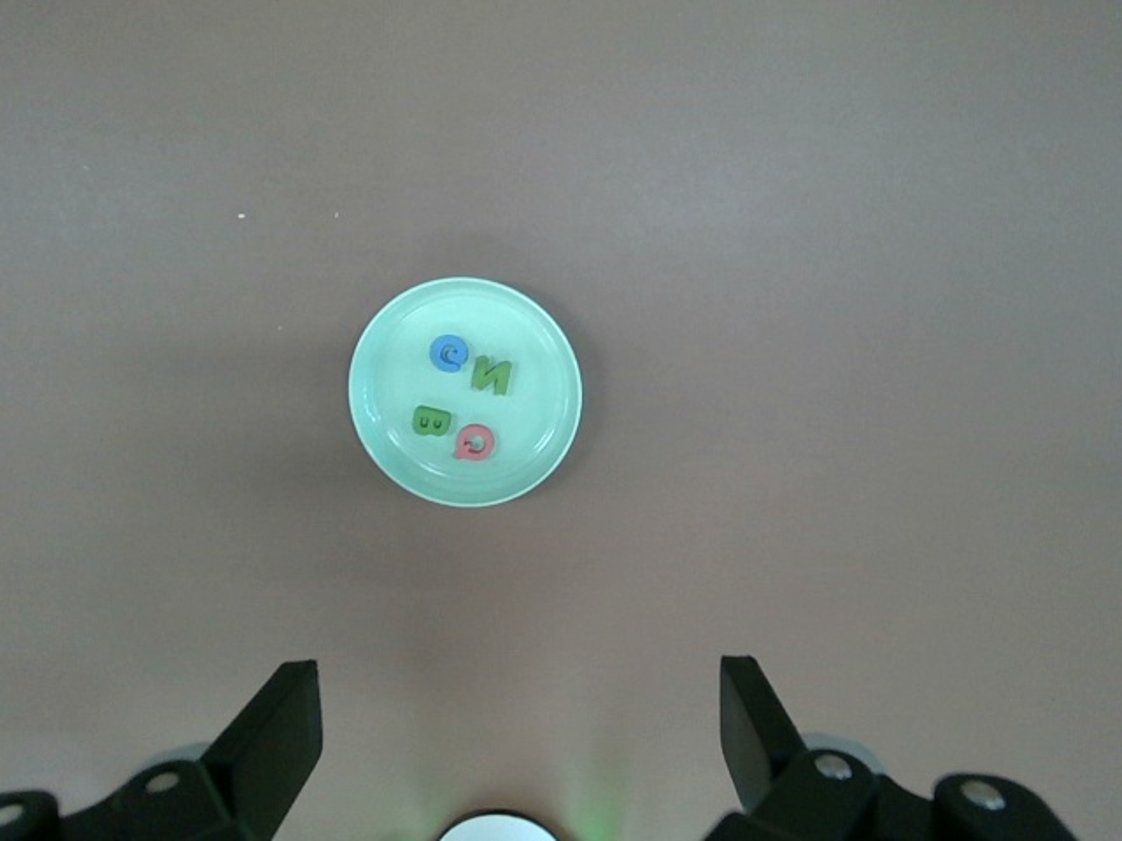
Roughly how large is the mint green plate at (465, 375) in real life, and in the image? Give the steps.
Actual size ≈ 19.7 cm
Opposite edges: (349, 391), (581, 391)
Size in pixels = 581 - 349 = 232 px
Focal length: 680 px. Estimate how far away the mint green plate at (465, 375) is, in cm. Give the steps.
Distance from the camera = focal length * actual size / size in pixels = 680 * 19.7 / 232 = 57.7 cm
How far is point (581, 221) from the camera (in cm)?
56.5
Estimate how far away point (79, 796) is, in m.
0.714
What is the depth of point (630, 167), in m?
0.554
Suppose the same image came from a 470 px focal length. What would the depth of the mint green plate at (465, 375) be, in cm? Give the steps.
Distance from the camera = focal length * actual size / size in pixels = 470 * 19.7 / 232 = 39.9 cm
